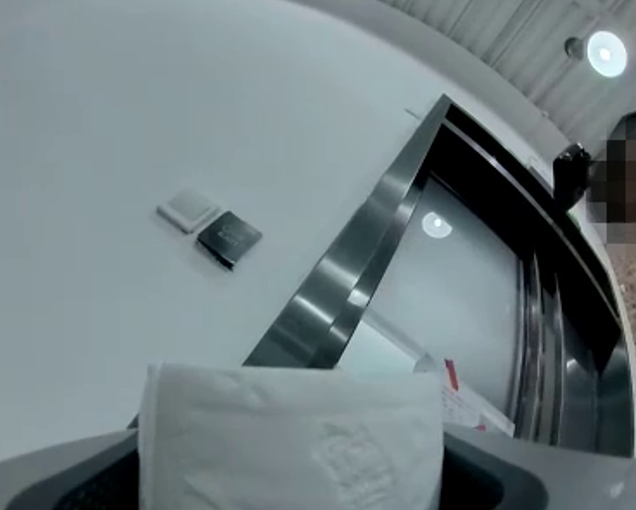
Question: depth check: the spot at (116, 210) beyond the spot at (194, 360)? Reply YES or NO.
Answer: YES

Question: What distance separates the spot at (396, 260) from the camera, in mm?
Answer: approx. 862 mm

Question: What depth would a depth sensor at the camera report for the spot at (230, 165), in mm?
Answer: approx. 559 mm

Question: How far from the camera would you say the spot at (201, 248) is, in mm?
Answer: approx. 429 mm

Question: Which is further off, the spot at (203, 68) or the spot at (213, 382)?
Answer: the spot at (203, 68)

